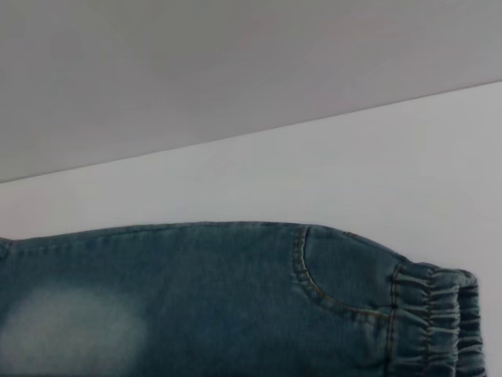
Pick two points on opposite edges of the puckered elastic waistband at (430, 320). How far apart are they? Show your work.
Physical span ≈ 5.6 cm
Edges: (391, 320), (479, 320)
Span in the image = 479 - 391 = 88 px
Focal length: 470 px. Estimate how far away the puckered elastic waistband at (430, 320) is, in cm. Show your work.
Distance from the camera = focal length * physical span / span in the image = 470 * 5.6 / 88 = 29.9 cm
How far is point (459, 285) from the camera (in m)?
0.302
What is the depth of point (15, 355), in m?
0.438
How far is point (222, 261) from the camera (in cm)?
40.8
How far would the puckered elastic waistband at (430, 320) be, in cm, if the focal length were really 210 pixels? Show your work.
Distance from the camera = focal length * physical span / span in the image = 210 * 5.6 / 88 = 13.4 cm
